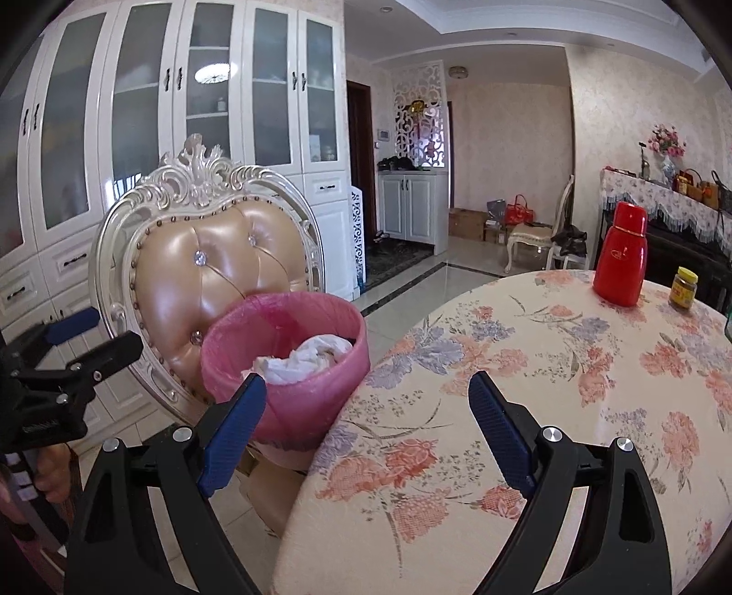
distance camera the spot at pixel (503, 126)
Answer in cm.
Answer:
That's 304 cm.
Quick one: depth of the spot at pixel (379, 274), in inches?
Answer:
The depth is 105 in.
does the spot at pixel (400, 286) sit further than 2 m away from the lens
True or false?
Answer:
true
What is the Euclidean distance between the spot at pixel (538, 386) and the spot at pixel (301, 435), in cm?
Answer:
roughly 30 cm
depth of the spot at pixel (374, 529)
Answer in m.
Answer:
Estimated at 0.17 m.
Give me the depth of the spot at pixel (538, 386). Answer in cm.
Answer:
30 cm or so.
